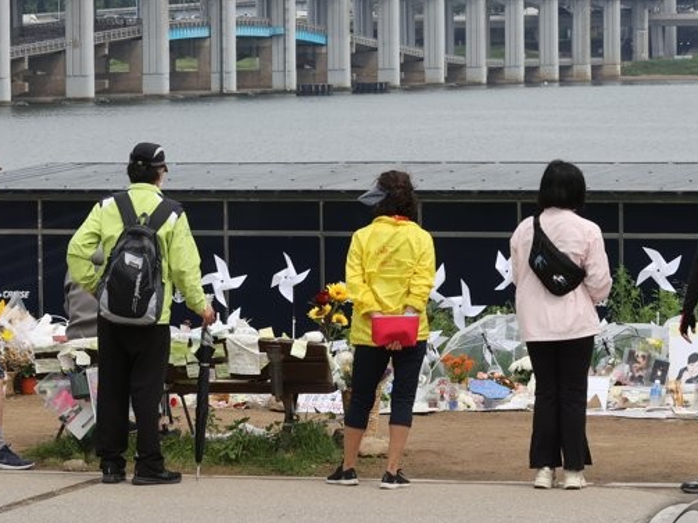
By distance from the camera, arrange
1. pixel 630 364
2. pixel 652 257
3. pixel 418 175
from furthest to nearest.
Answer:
1. pixel 418 175
2. pixel 652 257
3. pixel 630 364

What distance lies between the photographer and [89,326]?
11728 mm

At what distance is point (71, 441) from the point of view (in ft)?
40.0

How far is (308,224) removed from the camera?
22606 millimetres

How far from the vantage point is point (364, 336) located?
11110 millimetres

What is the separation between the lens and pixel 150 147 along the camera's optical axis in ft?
37.0

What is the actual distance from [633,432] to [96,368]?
3385 millimetres

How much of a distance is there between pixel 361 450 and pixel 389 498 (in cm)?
140

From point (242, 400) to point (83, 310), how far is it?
2.87 metres

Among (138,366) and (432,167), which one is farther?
(432,167)

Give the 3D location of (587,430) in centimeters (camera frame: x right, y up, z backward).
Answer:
(149, -106, -1329)

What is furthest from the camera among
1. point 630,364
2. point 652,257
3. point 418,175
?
point 418,175

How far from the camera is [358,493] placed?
1085cm

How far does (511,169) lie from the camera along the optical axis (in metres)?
24.5

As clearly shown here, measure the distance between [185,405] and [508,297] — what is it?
32.5ft

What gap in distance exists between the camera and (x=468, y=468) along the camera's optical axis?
11698 mm

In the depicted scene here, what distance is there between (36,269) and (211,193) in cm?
213

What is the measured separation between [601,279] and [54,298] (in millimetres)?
13388

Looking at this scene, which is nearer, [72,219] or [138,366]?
[138,366]

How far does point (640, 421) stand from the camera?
44.7ft

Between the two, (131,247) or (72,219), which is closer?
(131,247)

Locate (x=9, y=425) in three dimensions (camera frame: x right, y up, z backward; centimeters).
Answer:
(-217, -104, -1372)

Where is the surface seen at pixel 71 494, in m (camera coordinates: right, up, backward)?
(-1.40, -1.18, -10.90)
